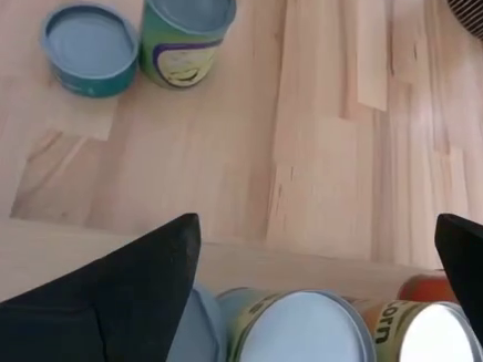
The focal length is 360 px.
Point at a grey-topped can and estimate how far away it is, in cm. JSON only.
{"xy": [89, 35], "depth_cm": 26.9}
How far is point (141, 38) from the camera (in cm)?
27.6
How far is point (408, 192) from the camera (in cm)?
39.6
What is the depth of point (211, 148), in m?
0.313
